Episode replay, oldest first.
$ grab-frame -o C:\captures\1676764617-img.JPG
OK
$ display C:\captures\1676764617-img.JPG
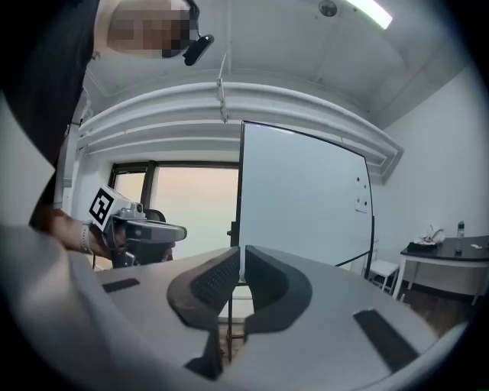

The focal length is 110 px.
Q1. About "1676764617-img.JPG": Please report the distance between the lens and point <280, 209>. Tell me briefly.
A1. 58.9 centimeters from the camera.

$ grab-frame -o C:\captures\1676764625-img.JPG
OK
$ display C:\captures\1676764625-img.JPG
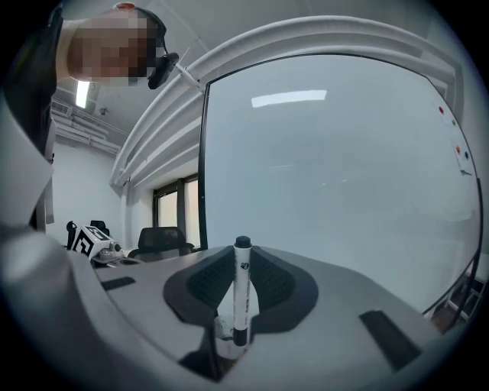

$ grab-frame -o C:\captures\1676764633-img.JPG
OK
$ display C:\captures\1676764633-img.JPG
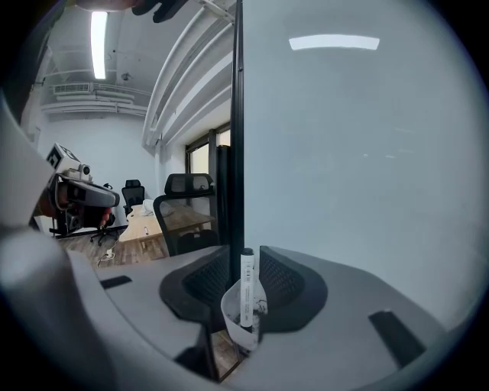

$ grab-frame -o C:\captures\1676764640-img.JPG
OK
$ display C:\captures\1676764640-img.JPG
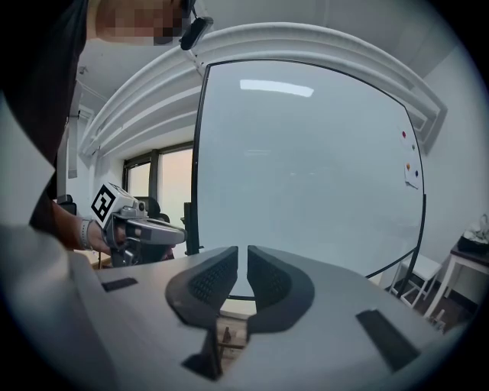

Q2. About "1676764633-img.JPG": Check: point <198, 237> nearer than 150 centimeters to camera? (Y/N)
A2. Y

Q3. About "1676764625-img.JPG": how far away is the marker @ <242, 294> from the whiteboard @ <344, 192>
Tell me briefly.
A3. Close to 22.0 centimeters.

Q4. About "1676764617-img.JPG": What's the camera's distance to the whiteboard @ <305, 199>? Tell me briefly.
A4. 62.3 centimeters or so.

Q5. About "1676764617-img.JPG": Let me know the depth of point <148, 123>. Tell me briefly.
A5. Roughly 89.2 centimeters.

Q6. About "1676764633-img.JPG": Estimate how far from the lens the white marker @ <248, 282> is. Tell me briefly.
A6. Roughly 10.4 centimeters from the viewpoint.

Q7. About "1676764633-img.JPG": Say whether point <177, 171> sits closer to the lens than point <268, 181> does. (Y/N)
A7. N

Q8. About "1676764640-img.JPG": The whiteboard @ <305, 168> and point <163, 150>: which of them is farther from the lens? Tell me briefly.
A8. Point <163, 150> is more distant.

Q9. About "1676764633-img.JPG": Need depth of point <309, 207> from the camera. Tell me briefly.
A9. Roughly 9.7 centimeters.

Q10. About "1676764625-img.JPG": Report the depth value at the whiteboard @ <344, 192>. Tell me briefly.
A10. Looks like 16.6 centimeters.

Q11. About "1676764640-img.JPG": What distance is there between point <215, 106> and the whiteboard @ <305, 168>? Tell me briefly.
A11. It's about 34.6 centimeters.

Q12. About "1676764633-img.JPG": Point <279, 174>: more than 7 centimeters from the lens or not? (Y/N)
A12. Y

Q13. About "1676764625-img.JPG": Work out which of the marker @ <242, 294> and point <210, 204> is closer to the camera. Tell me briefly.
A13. Looks like the marker @ <242, 294>.

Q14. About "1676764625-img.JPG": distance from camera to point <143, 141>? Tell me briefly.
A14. I'd say 94.3 centimeters.

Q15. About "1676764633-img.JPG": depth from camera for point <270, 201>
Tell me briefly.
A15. Looks like 11.9 centimeters.

